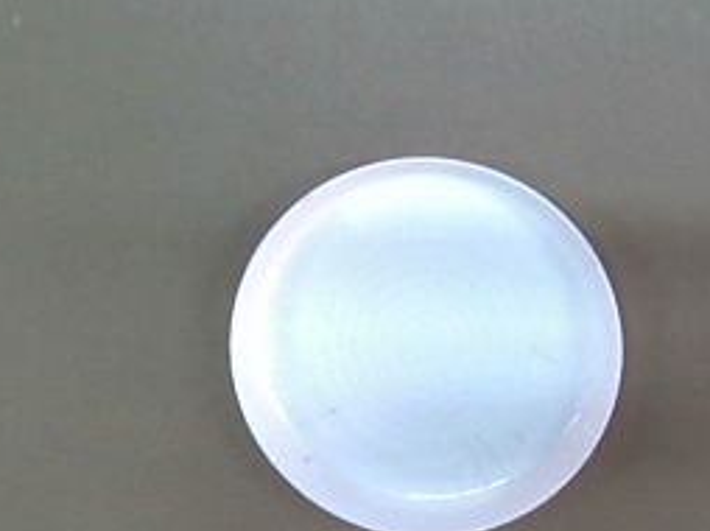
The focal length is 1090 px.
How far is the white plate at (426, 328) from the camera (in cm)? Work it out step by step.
Real span ~ 18.7 cm
Edges: (289, 211), (564, 485)
Span in the image = sqrt((564 - 289)**2 + (485 - 211)**2) = 388 px
Distance = focal length * real span / span in the image = 1090 * 18.7 / 388 = 52.5 cm
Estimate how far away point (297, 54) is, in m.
0.508
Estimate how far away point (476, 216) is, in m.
0.513
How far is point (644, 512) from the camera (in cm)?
54.8
